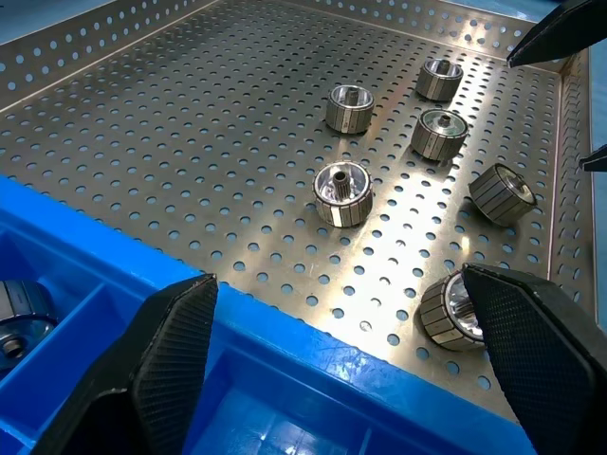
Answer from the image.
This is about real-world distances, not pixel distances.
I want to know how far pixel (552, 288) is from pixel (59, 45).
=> 424 millimeters
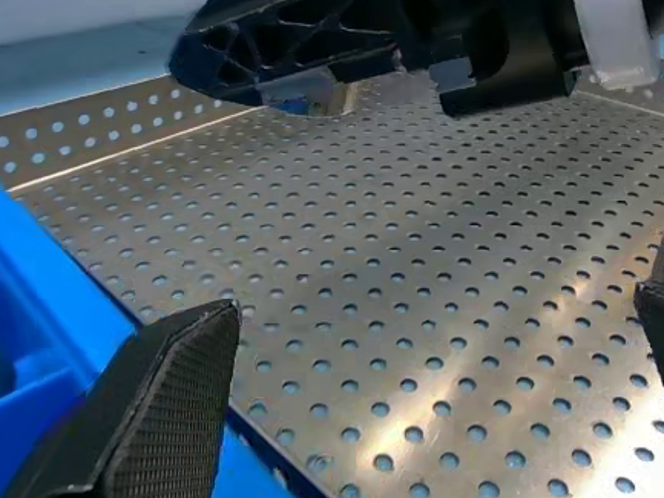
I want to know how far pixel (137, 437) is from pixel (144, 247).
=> 300 millimeters
